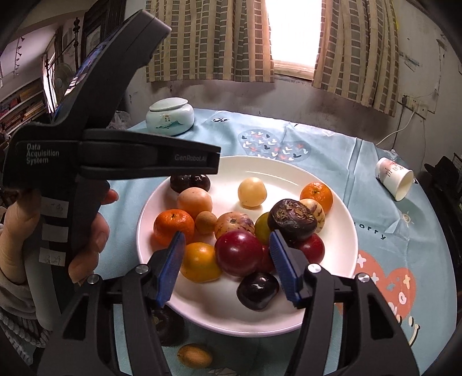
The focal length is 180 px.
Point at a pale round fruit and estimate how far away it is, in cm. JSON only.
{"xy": [251, 191], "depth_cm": 22.4}
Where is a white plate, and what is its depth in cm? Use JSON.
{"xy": [289, 173], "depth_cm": 26.9}
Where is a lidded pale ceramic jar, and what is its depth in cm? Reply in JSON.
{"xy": [169, 116], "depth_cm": 39.8}
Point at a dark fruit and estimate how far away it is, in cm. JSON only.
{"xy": [166, 325], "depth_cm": 10.6}
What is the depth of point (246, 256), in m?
0.13
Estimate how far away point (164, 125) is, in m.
0.41
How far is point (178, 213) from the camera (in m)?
0.18
